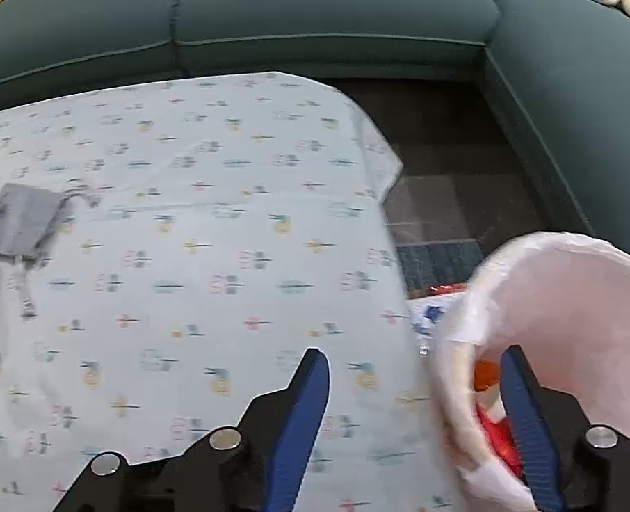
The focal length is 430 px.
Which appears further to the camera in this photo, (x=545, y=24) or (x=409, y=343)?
(x=545, y=24)

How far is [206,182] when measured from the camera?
14.30 inches

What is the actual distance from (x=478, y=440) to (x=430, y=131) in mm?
1001

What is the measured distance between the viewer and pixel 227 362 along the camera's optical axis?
0.277 m

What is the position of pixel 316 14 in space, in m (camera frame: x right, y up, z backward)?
(-0.018, 0.474, -0.755)

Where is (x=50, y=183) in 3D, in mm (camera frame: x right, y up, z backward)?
(-265, 66, -359)

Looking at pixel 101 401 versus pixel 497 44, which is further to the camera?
pixel 497 44

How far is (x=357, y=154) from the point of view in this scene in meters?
0.395

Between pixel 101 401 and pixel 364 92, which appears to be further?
pixel 364 92

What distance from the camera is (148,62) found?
2.529ft

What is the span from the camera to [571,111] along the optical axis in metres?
0.591

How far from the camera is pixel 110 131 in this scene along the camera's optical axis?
1.313ft

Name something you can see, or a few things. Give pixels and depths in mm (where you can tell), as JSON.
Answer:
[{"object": "light blue patterned tablecloth", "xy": [166, 245], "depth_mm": 325}, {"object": "grey pouch", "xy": [18, 228]}, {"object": "bin", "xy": [590, 320], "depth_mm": 363}]

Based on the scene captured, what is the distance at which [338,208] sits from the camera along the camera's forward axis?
0.352m

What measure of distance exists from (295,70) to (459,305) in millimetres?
750

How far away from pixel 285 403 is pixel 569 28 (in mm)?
981

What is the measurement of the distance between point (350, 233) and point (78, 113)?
345mm

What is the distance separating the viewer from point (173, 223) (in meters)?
0.338
